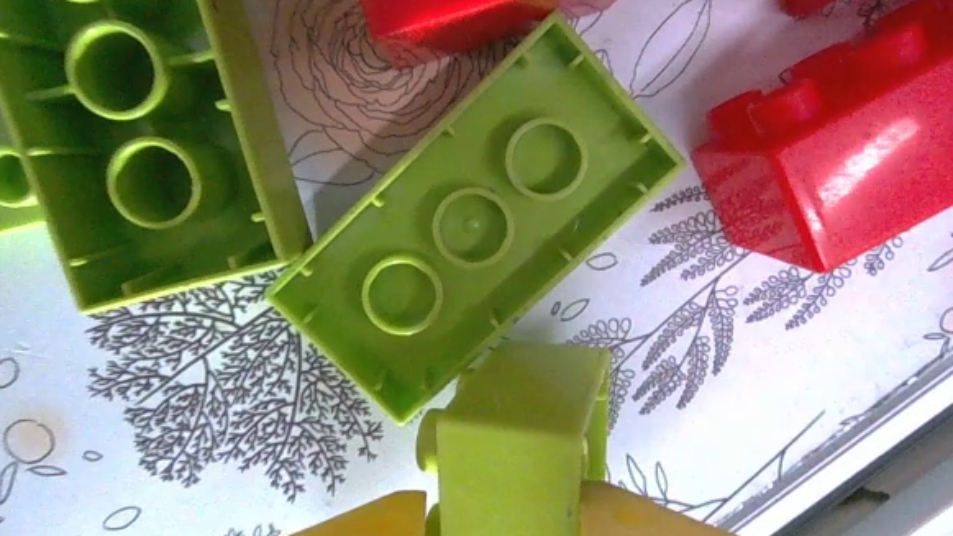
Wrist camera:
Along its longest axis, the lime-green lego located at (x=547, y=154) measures 6.1 cm.
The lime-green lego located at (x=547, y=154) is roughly 3.0 cm across.
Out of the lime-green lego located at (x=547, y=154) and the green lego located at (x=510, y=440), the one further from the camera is the lime-green lego.
